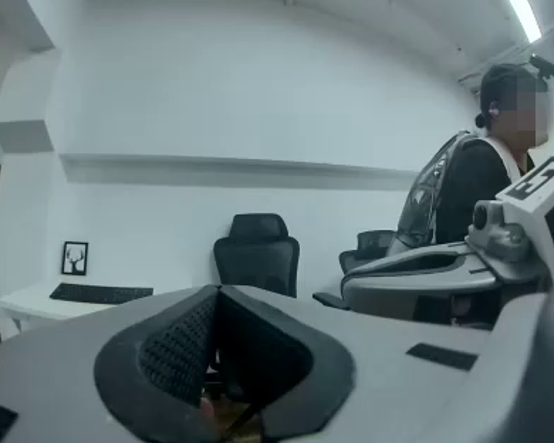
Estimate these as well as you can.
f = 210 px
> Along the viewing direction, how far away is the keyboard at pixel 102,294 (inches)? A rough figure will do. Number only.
27
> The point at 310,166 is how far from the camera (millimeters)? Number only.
1524
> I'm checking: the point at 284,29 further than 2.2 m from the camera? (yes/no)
No
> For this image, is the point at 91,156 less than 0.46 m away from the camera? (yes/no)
No
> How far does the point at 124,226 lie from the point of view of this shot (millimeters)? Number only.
1054
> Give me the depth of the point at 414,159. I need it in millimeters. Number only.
1918
